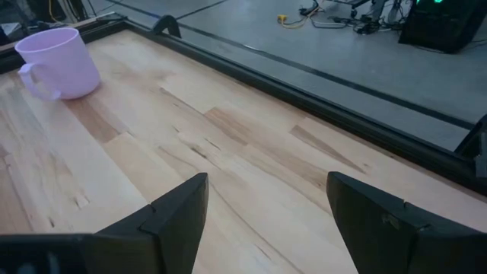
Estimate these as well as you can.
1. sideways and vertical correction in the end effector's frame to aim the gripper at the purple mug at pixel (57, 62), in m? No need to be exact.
The sideways and vertical offset from the gripper's axis to the purple mug at pixel (57, 62) is 0.29 m to the left and 0.03 m up.
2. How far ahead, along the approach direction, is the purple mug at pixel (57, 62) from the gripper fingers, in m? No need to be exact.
Estimated 0.28 m.
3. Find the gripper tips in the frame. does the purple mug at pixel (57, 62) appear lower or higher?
In the frame, the purple mug at pixel (57, 62) appears higher than the gripper tips.
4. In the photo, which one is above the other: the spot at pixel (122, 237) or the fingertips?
The fingertips appear above the spot at pixel (122, 237) in the photo.
